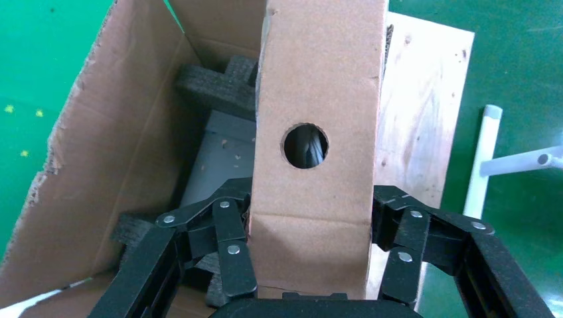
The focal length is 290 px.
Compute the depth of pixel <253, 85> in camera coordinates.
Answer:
47.4 centimetres
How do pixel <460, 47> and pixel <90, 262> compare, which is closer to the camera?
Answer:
pixel <90, 262>
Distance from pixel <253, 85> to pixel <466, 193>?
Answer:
102.1 centimetres
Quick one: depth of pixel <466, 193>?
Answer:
111.3 centimetres
